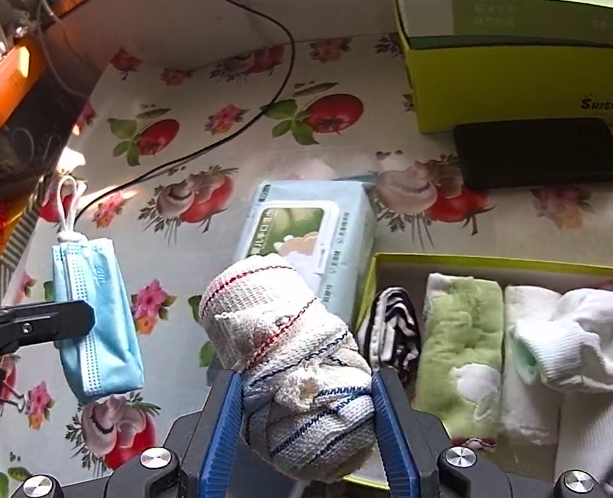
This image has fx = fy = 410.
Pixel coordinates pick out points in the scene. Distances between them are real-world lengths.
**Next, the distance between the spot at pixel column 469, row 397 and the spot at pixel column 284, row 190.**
7.7 in

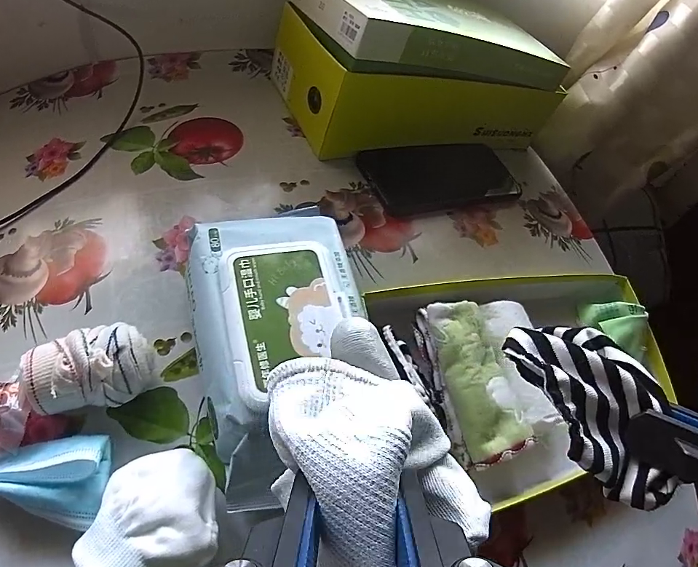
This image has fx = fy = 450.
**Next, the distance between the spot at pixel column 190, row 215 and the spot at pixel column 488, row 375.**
9.7 in

